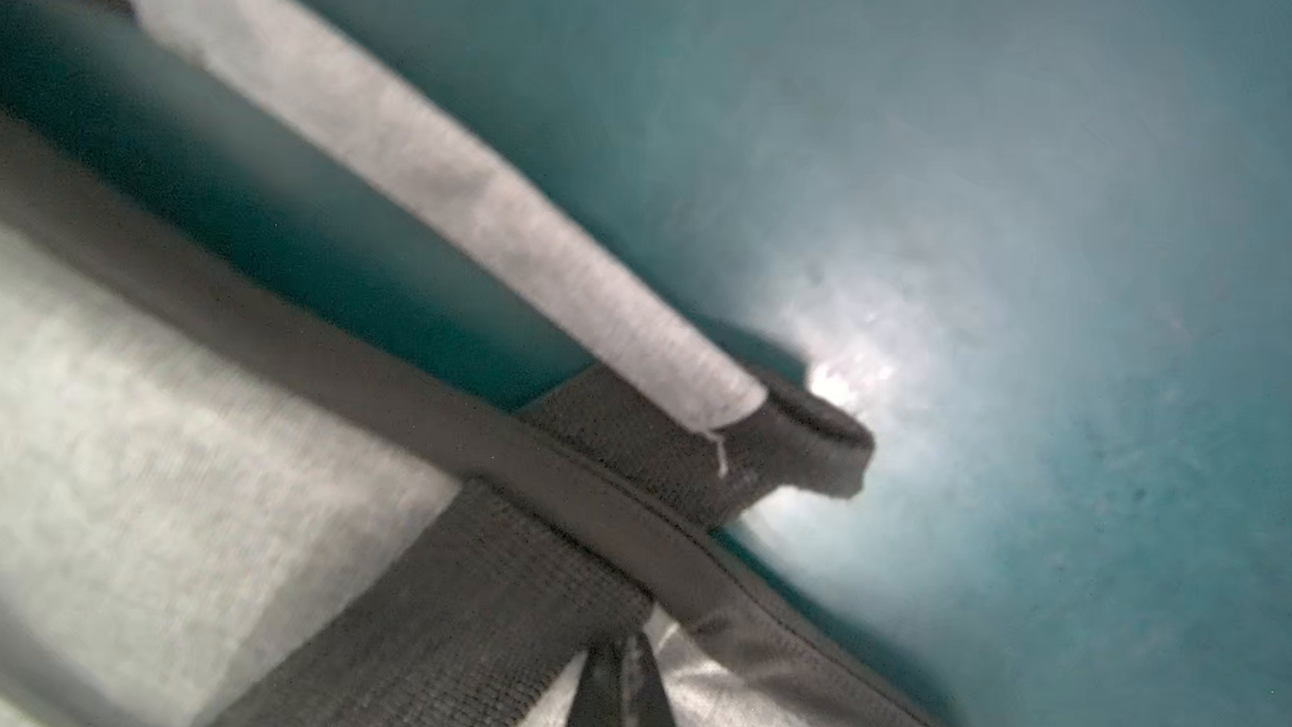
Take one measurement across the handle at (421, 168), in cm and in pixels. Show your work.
True size ~ 1.6 cm
Edge pixels: (396, 203), (456, 121)
Size in the image = sqrt((456 - 396)**2 + (203 - 121)**2) = 102 px
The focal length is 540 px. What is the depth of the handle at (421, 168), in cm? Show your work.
Depth = focal length * true size / size in the image = 540 * 1.6 / 102 = 8.5 cm
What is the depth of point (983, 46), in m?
0.083
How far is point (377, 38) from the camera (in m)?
0.084
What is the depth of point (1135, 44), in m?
0.082
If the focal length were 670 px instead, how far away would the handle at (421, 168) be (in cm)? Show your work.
Depth = focal length * true size / size in the image = 670 * 1.6 / 102 = 10.5 cm
